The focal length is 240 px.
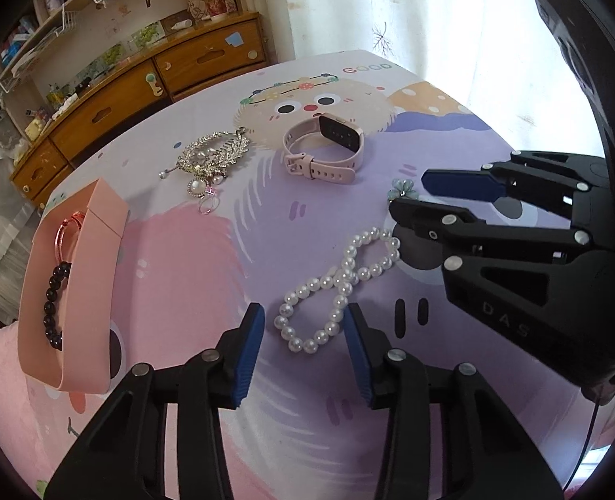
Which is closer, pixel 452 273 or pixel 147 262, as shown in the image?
pixel 452 273

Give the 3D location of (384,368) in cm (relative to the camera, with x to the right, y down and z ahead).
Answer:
(2.6, 4.0, 7.2)

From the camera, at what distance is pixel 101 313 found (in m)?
0.13

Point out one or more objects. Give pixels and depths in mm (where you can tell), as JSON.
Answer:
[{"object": "silver leaf brooch", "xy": [212, 157], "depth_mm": 202}, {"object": "white pearl bracelet", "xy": [337, 286]}, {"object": "cartoon tablecloth", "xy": [272, 239], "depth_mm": 158}, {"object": "pink tray", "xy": [69, 278]}, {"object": "pink watch", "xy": [325, 152], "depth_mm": 192}, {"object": "rose bangle", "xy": [67, 226]}]

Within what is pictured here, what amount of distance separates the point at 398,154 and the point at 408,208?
0.08 m

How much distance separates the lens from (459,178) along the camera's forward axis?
0.12 m

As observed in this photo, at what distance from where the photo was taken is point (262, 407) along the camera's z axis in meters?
0.11

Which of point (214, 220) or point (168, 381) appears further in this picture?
point (214, 220)

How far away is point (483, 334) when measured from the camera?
113mm

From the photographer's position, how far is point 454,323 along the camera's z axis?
0.12 meters

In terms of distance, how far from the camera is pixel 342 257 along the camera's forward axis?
0.15 meters

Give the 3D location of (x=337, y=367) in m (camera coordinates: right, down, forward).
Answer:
(0.016, 0.062, 0.118)

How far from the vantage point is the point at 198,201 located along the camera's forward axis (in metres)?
0.18

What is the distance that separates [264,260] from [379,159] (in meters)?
0.12

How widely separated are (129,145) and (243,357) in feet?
1.13

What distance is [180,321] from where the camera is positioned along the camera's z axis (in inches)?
5.41

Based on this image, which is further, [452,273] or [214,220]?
[214,220]

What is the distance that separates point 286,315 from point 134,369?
0.287 ft
